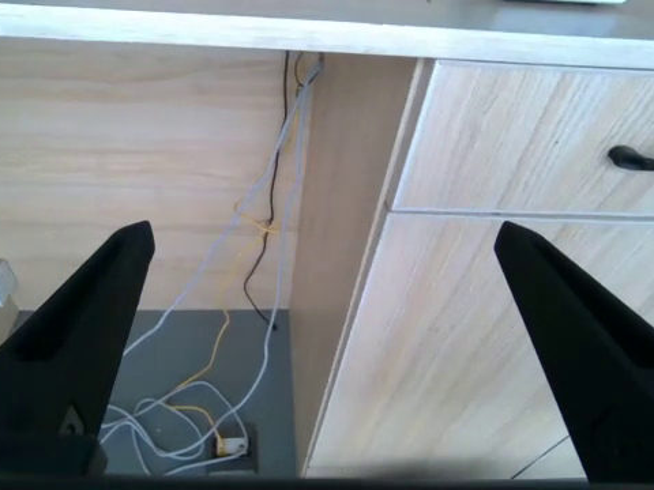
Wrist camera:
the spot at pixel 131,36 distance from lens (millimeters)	253
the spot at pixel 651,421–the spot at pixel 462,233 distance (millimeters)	320
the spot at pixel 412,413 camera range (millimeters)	646
